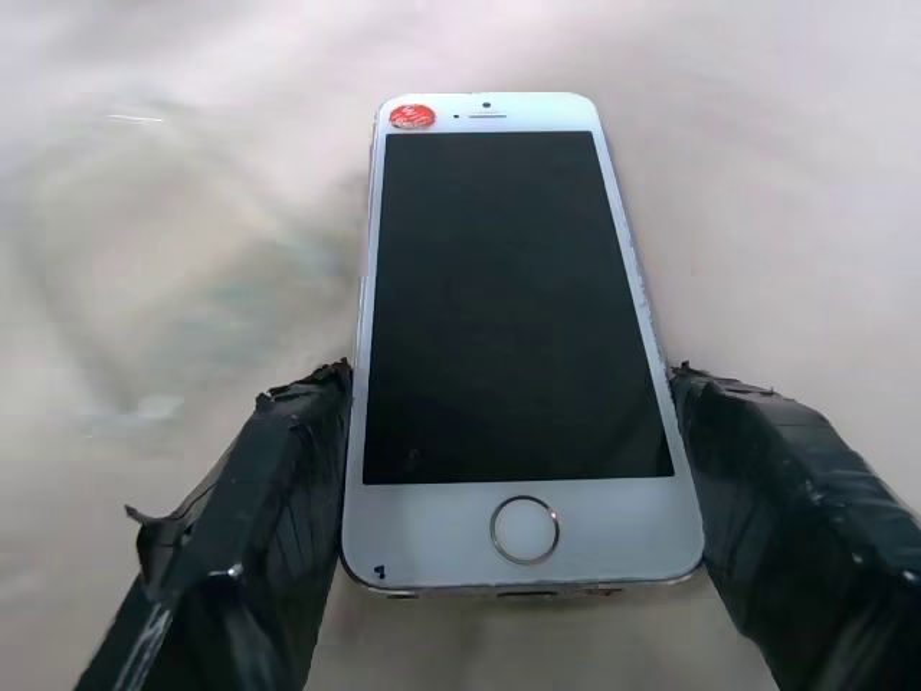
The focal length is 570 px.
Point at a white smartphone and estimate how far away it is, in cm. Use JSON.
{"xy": [515, 449], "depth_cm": 9.2}
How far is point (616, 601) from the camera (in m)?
0.091
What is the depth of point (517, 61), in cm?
16.9
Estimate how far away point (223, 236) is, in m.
0.133
